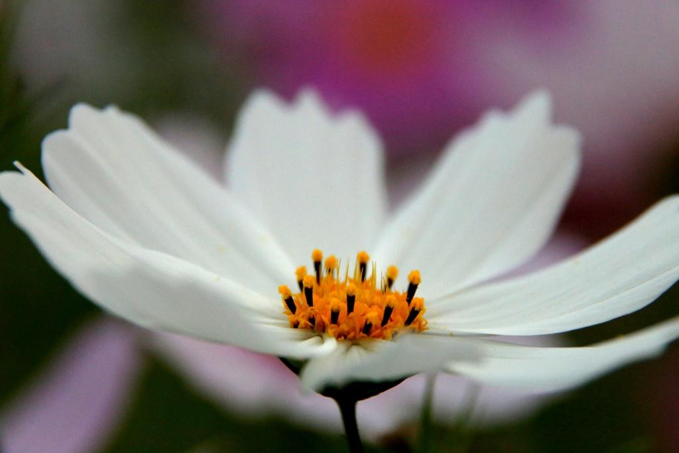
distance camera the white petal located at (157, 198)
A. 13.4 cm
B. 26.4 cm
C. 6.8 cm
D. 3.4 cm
A
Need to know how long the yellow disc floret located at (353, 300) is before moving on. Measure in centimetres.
1.4 cm.
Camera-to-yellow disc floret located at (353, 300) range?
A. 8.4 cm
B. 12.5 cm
B
